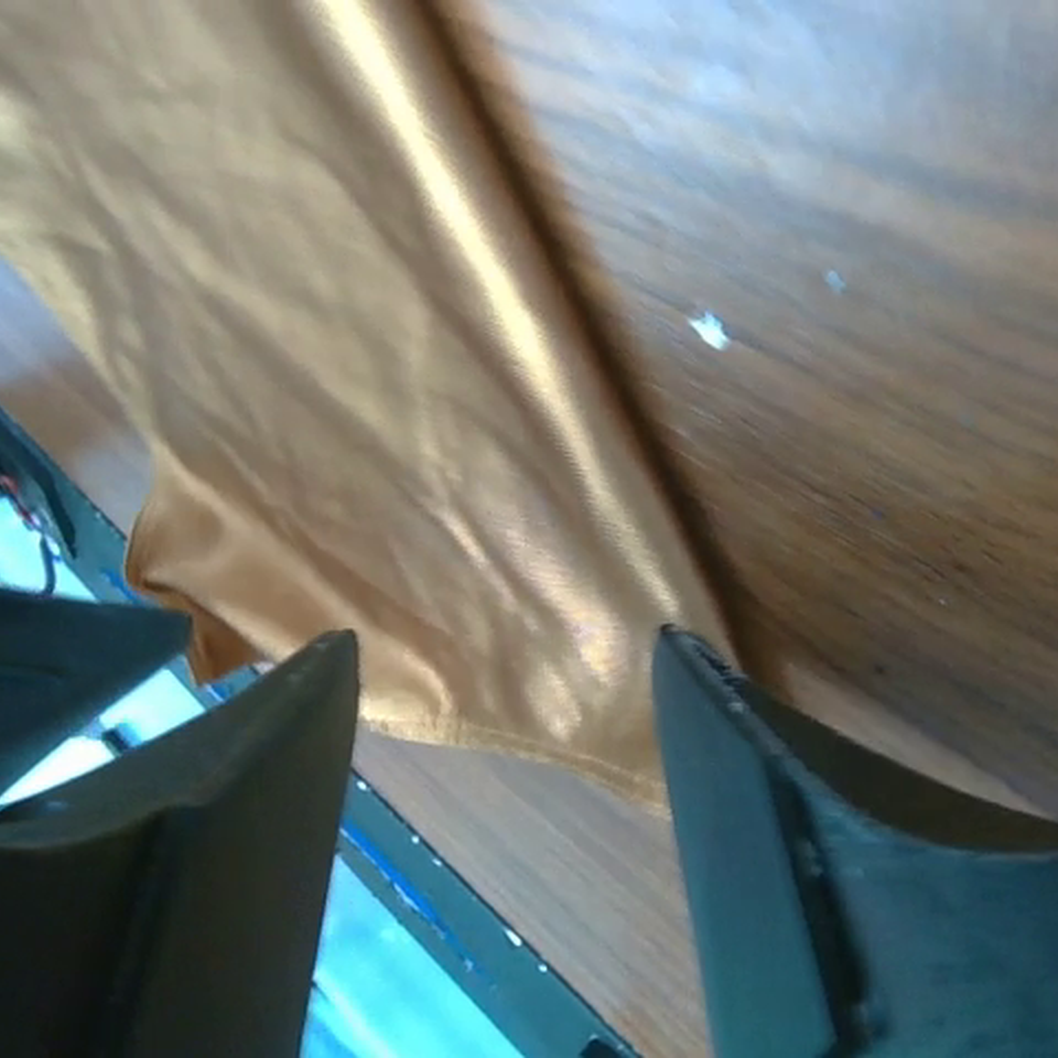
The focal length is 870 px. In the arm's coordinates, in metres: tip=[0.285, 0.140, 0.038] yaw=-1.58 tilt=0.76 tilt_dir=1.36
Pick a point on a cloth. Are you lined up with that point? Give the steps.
Cloth: pixel (252, 197)
Where the gripper would land if lowered straight down: (607, 563)
Gap right in the picture ≈ -0.104 m
Gap up in the picture ≈ 0.042 m
Picture right, in the arm's axes = (cos(yaw), sin(yaw)) = (cos(-1.58), sin(-1.58)) = (-0.009, -1.000)
Picture up, in the arm's axes = (-sin(yaw), cos(yaw)) = (1.000, -0.009)
Move = gap right × picture right + gap up × picture up = -0.104 × (-0.009, -1.000) + 0.042 × (1.000, -0.009) = (0.043, 0.104) m
New position = tip + move = (0.285, 0.140) + (0.043, 0.104) = (0.328, 0.244) m
Distance to move = √(0.043² + 0.104²) = 0.113 m
Lined up (within 0.02 m)? 0.113 ≥ 0.02, so no
